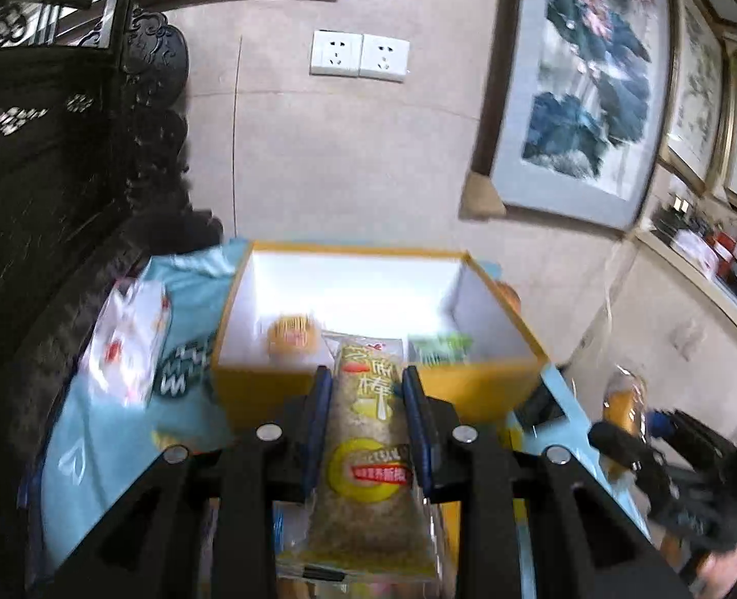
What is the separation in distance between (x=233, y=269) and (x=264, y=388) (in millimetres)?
330

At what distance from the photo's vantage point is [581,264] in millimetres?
843

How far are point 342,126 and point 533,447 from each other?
59.5 centimetres

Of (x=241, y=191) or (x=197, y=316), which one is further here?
(x=241, y=191)

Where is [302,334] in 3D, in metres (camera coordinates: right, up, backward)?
(-0.086, -0.045, -0.400)

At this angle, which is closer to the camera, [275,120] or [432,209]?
[275,120]

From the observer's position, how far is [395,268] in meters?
0.461

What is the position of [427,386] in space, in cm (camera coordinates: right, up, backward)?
(5.2, -7.6, -26.5)

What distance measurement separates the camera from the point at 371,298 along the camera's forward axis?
492 millimetres

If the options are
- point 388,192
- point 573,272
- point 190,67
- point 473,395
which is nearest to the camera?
point 473,395

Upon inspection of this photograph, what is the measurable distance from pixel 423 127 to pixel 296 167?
25.8cm

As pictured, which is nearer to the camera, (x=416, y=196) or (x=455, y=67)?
(x=455, y=67)

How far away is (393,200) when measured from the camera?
2.049 ft

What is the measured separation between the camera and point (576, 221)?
74.1cm

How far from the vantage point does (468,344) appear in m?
0.424

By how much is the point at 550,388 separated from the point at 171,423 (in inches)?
20.27

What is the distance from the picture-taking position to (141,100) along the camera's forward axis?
32.8 cm

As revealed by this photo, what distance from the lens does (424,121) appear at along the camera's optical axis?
53.4 centimetres

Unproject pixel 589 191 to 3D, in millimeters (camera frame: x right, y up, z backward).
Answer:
(591, 285, -653)

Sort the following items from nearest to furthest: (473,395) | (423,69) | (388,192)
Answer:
1. (473,395)
2. (423,69)
3. (388,192)

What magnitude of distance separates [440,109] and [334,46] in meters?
0.237

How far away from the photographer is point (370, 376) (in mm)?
117
